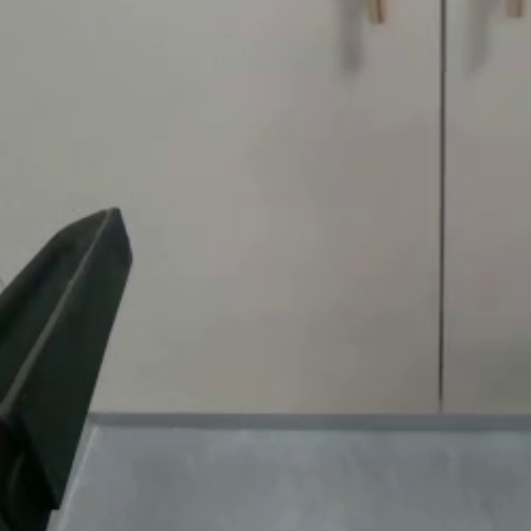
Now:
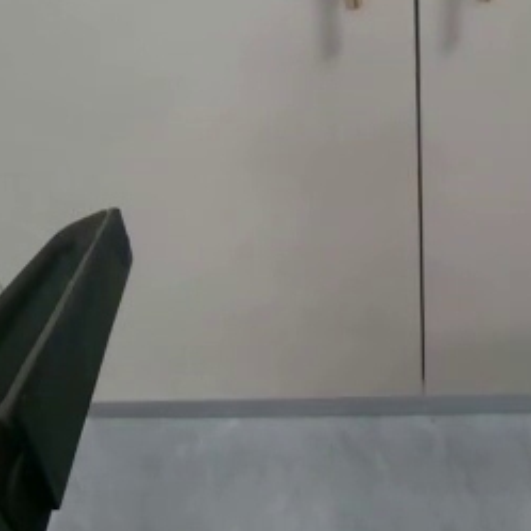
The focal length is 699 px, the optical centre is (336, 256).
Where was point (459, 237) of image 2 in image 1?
[481, 254]
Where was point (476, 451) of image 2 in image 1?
[492, 468]
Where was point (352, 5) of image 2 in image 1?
[377, 19]
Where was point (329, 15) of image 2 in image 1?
[351, 26]
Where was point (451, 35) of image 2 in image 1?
[478, 48]
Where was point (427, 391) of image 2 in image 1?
[445, 408]
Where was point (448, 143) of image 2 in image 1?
[472, 159]
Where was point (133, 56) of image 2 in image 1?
[147, 66]
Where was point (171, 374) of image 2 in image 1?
[182, 386]
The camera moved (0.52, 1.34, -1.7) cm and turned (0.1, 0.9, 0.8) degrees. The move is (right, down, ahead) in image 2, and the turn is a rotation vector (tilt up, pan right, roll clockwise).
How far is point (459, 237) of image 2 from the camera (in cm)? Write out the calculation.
In image 1: (481, 254)
Lens distortion: small
With the camera's turn undone = (481, 254) rotated by (-0.1, -0.9, -0.8) degrees = (470, 253)
Disparity in y = 253 - 237 = 16 px
Pixels from centre = 253 - 256 = -3 px
Depth = (focal length × move down - pixels from centre × move ahead) / disparity = (699 × 1.34 - (-3) × (-1.7)) / 16 = (936.66 - 5.1) / 16 = 931.56 / 16 = 58.2 cm
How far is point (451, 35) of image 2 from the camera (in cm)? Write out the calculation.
In image 1: (478, 48)
Lens distortion: small
With the camera's turn undone = (478, 48) rotated by (-0.1, -0.9, -0.8) degrees = (464, 48)
Disparity in x = 464 - 451 = 13 px
Pixels from centre = 464 - 336 = 128 px
Depth = (focal length × move right - pixels from centre × move ahead) / disparity = (699 × 0.52 - 128 × (-1.7)) / 13 = (363.48 - (-217.6)) / 13 = 581.08 / 13 = 44.7 cm
